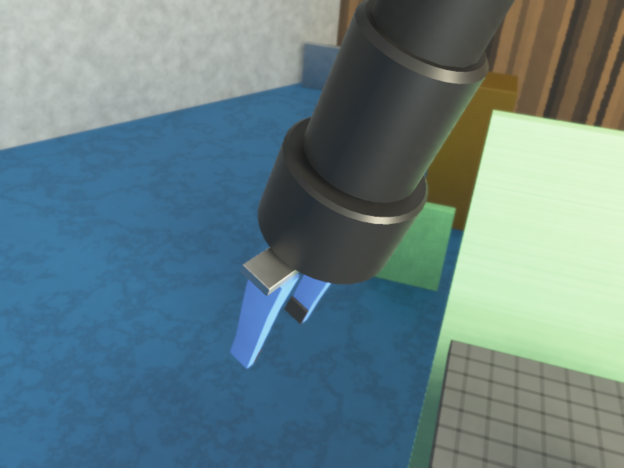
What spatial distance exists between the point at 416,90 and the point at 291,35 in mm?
3481

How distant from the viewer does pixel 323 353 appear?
167.4 cm

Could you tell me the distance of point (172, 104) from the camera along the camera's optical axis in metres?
3.147

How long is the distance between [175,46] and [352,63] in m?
3.001

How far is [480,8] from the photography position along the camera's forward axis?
7.98 inches

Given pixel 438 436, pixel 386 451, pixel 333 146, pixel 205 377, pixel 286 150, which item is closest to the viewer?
pixel 333 146

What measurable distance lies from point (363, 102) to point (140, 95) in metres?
2.965

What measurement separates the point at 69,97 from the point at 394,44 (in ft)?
9.264

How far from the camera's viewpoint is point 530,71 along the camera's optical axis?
9.694 ft

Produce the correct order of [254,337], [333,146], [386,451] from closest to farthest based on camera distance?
[333,146] < [254,337] < [386,451]

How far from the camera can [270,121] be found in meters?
3.139

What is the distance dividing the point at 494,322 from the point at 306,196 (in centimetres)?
73.7

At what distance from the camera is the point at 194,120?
3.074 metres

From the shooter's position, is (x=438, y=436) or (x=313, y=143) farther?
(x=438, y=436)

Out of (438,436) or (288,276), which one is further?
(438,436)

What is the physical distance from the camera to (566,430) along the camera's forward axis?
644mm

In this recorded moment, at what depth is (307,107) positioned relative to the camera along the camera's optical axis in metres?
3.361

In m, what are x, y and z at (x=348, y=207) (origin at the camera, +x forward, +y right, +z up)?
(0.257, 0.015, 0.011)

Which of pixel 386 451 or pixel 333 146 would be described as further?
pixel 386 451

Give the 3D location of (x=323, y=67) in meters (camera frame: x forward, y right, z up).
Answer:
(3.560, 0.067, 0.984)

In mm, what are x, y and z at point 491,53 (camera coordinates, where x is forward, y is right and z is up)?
(3072, 913, 921)

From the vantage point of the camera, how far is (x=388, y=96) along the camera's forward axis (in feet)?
0.733

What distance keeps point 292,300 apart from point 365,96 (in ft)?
0.631
